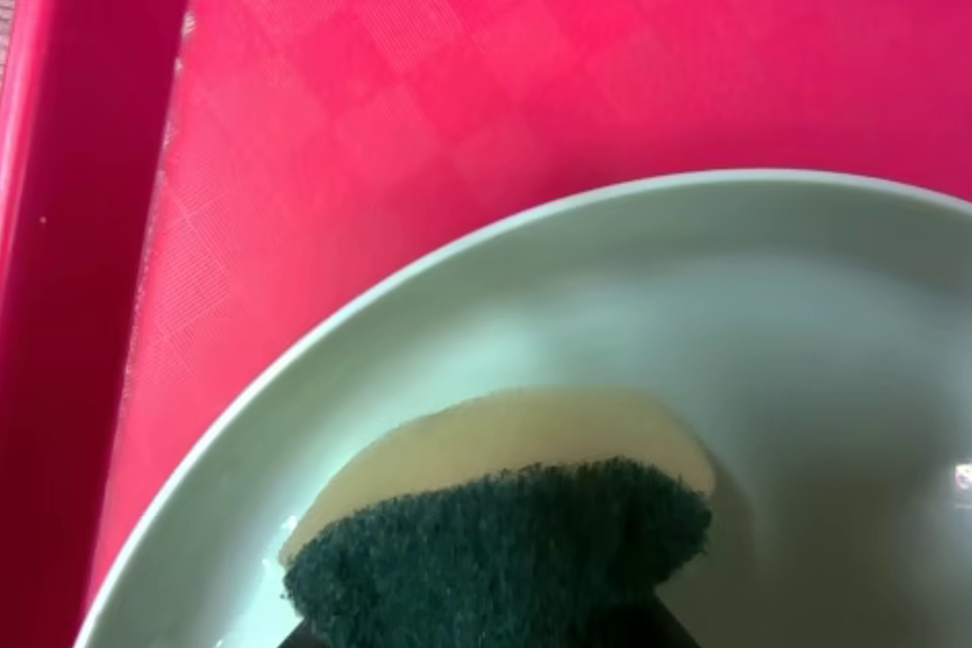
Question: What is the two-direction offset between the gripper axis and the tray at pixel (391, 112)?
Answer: Left 1.5 centimeters, up 6.2 centimeters.

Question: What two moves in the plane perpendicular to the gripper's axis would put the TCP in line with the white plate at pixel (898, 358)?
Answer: Right 6.4 centimeters, up 2.7 centimeters.

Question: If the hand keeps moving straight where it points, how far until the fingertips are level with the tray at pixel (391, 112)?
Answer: 3.6 centimeters.

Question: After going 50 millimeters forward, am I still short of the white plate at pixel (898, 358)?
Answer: No.

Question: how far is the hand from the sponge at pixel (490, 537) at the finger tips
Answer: 2.8 centimeters.

